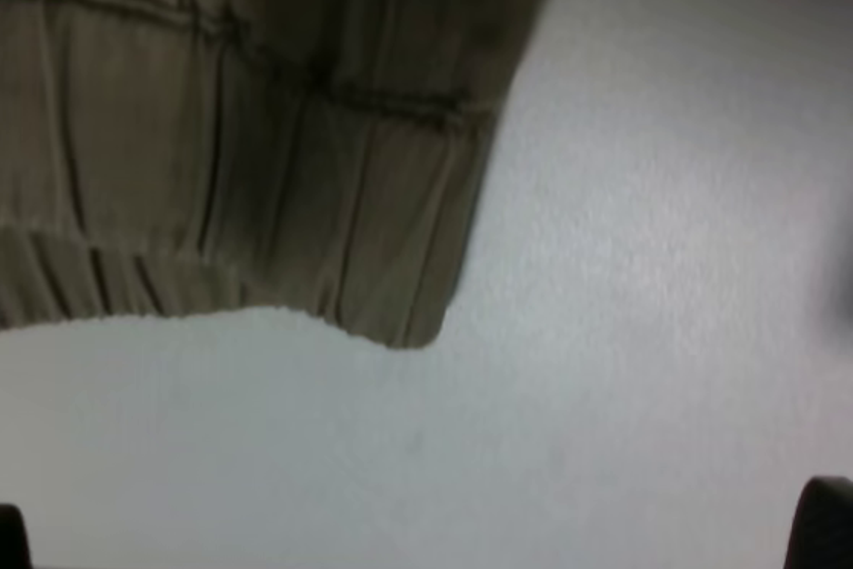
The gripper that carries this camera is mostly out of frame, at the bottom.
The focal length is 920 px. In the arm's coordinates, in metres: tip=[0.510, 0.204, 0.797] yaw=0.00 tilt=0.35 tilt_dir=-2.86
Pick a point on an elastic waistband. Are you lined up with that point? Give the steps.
Elastic waistband: at (182, 164)
Spot straight below the gripper: (489, 361)
Offset right in the image ≈ -0.050 m
Offset up in the image ≈ 0.037 m
Image right, in the arm's axes = (cos(yaw), sin(yaw)) = (cos(0.00), sin(0.00)) = (1.000, 0.000)
Image up, in the arm's axes = (-sin(yaw), cos(yaw)) = (0.000, 1.000)
Move = offset right × image right + offset up × image up = -0.050 × (1.000, 0.000) + 0.037 × (0.000, 1.000) = (-0.050, 0.037) m
Goal = tip + move = (0.510, 0.204) + (-0.050, 0.037) = (0.460, 0.241) m
Distance to move = √((-0.050)² + 0.037²) = 0.062 m
Lined up (within 0.02 m)? 0.062 ≥ 0.02, so no
